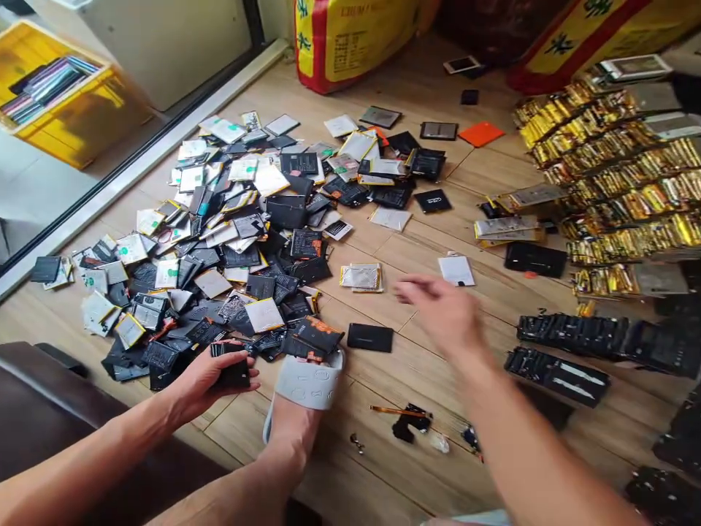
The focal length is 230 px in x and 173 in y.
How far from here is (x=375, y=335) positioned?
1.668ft

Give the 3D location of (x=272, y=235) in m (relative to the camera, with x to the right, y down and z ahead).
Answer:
(-0.169, -0.081, 0.474)

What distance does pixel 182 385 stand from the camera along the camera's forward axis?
246 millimetres

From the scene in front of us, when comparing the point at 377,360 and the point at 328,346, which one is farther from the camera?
the point at 377,360

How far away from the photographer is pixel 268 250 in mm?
467

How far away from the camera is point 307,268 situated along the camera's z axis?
488 mm

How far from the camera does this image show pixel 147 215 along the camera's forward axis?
0.474 meters

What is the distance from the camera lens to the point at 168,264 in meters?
0.447

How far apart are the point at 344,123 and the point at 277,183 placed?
0.317 m

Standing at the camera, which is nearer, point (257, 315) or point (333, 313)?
point (257, 315)

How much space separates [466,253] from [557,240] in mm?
202

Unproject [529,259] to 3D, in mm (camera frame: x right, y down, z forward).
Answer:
(361, -10, 601)

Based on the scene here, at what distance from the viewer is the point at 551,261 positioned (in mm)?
609

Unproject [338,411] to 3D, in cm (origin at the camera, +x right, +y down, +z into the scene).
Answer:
(-2.5, 38.9, 45.8)

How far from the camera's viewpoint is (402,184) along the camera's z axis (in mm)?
585

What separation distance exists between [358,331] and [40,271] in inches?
32.45

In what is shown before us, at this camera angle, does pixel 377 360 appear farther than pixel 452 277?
No

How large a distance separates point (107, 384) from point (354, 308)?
0.613m

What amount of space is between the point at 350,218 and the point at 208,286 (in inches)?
15.30

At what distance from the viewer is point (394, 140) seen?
62.7 centimetres

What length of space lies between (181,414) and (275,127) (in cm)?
80.5
